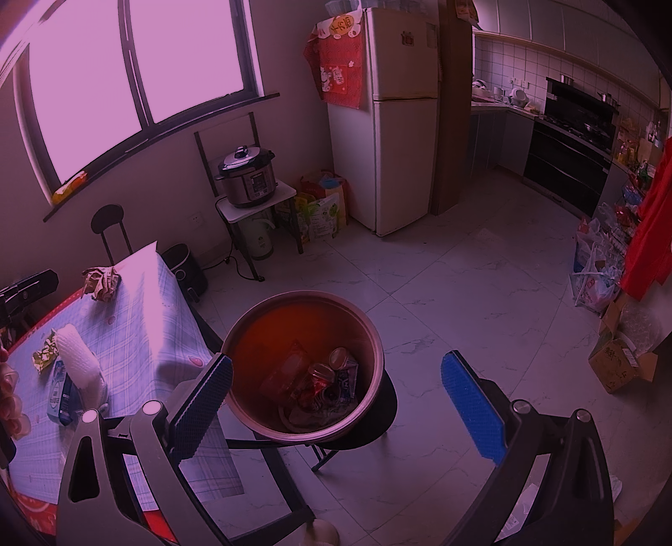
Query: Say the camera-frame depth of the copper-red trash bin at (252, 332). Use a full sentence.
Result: The depth at the copper-red trash bin at (252, 332) is 45 cm.
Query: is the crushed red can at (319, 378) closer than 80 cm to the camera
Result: Yes
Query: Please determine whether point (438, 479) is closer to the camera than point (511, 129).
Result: Yes
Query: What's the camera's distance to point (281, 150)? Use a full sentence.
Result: Looking through the camera, point (281, 150) is about 151 cm away.
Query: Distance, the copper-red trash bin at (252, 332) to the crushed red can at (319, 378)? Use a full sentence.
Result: The 3D distance between the copper-red trash bin at (252, 332) and the crushed red can at (319, 378) comes to 15 cm.
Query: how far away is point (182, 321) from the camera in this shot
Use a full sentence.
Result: The distance from the camera to point (182, 321) is 44 cm.
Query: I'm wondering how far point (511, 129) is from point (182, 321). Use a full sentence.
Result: Measured in 3D, the distance from point (182, 321) to point (511, 129) is 309 cm.
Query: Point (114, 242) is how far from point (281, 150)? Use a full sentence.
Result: The direct distance between point (281, 150) and point (114, 242) works out to 121 cm.
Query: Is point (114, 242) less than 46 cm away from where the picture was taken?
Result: No
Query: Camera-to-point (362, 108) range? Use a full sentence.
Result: From where the picture was taken, point (362, 108) is about 111 cm away.
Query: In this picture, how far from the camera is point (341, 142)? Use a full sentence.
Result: Point (341, 142) appears at a camera distance of 142 cm.
